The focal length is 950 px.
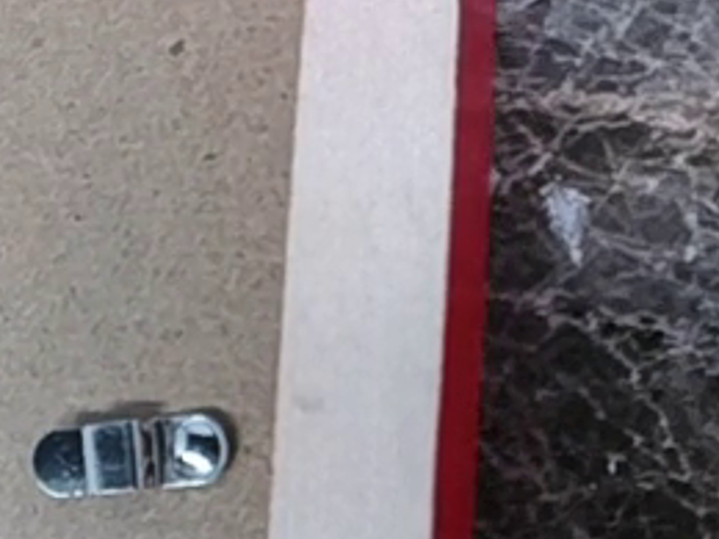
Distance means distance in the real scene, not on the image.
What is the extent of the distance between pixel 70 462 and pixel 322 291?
0.036 metres

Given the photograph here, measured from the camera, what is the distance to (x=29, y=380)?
0.110m

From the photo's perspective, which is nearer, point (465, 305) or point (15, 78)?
point (465, 305)

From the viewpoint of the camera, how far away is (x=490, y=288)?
0.104 metres

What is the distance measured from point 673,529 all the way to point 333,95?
60 mm

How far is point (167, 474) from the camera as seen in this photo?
102 millimetres

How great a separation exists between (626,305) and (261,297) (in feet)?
0.131

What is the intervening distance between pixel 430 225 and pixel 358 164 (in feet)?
0.035

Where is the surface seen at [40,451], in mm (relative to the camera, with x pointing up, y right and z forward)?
(-21, -38, 106)

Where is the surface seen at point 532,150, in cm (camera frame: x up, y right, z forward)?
(1.4, 1.9, 10.6)

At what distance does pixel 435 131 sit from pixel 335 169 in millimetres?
11

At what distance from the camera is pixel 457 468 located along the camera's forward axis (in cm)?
9.6

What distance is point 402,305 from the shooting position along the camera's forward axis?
9.6cm

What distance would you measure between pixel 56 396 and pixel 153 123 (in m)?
0.035

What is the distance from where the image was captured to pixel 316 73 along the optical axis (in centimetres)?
10.5

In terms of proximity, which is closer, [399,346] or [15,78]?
[399,346]

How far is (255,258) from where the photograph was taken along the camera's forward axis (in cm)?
10.6

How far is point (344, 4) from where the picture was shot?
0.349ft

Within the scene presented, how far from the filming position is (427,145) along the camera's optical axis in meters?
0.100

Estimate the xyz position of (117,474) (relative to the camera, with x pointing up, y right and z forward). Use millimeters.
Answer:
(-23, -28, 103)
